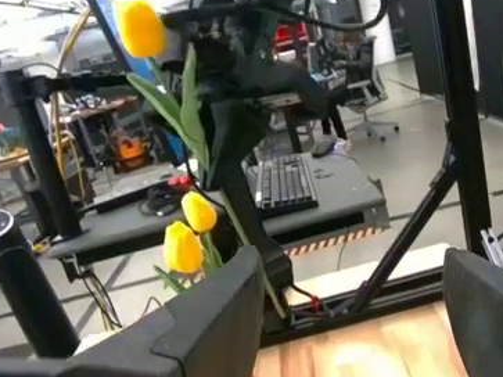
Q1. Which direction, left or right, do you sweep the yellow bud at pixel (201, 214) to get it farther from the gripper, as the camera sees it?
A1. left

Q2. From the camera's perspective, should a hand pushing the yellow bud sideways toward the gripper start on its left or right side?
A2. left

